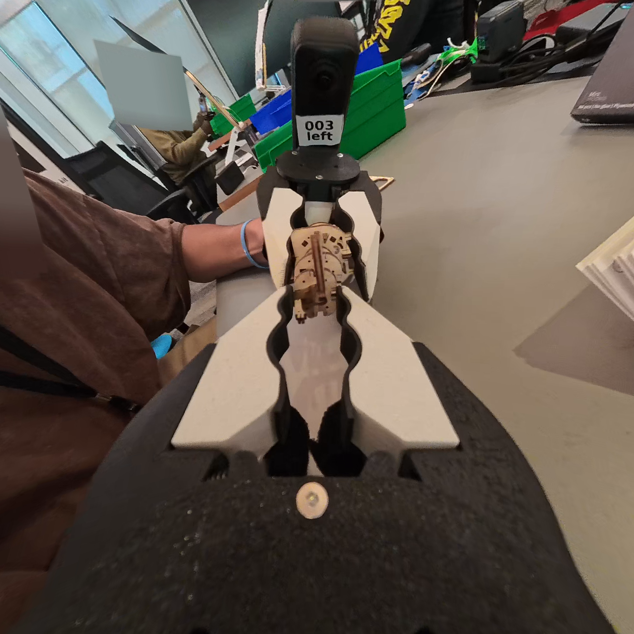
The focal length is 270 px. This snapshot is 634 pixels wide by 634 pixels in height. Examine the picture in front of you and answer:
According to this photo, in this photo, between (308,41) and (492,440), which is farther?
(308,41)

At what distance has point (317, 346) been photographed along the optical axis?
24.9 cm

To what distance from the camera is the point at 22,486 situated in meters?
0.213

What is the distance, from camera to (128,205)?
1.302 metres

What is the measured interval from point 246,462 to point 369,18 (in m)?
1.362

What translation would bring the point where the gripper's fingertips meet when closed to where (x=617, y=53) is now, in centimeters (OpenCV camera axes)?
(27.1, -22.2, 8.7)

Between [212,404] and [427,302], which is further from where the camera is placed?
[427,302]

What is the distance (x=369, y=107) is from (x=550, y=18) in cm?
244.1

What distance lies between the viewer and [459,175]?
32.8cm

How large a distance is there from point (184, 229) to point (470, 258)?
16.82 inches

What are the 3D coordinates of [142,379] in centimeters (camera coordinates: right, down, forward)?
(-23.8, 8.6, 36.3)

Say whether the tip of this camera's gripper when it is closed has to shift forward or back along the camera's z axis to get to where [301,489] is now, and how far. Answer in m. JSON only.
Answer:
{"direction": "back", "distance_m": 0.101}

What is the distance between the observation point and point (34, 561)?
0.214 metres

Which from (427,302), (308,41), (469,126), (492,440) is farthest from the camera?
(469,126)

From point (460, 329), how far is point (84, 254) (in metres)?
0.440

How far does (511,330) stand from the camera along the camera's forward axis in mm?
176

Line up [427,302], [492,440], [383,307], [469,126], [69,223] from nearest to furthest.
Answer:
[492,440] → [427,302] → [383,307] → [69,223] → [469,126]

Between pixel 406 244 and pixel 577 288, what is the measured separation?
147mm

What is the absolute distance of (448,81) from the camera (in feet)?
1.965

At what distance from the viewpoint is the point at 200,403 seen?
0.239 feet

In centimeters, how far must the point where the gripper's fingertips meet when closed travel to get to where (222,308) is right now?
27.6

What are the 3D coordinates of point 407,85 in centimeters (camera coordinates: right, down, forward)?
(22.0, -56.2, 64.6)

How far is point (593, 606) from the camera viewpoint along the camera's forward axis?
0.041 m

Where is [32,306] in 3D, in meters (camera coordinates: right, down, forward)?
(-0.289, -0.010, 0.270)

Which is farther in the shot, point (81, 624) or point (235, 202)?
point (235, 202)

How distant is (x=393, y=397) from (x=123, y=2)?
5663 mm

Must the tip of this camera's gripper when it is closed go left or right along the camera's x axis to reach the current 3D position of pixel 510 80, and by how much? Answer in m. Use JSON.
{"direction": "right", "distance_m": 0.301}
